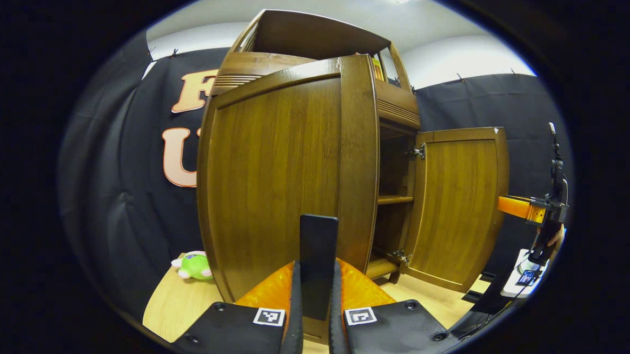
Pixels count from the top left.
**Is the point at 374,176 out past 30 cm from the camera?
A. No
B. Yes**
A.

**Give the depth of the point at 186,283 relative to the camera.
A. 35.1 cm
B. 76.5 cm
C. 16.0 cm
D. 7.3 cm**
A.

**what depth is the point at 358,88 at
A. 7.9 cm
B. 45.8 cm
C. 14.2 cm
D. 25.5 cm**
C.

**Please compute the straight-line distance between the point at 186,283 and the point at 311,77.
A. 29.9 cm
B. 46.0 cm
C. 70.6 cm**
C.

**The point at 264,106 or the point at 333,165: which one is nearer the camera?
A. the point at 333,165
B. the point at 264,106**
A.

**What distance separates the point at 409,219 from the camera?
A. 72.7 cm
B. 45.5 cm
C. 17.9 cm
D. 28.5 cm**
B.

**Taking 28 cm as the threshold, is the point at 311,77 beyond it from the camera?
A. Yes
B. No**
B.

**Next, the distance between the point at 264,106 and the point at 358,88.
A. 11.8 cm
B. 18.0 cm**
A.

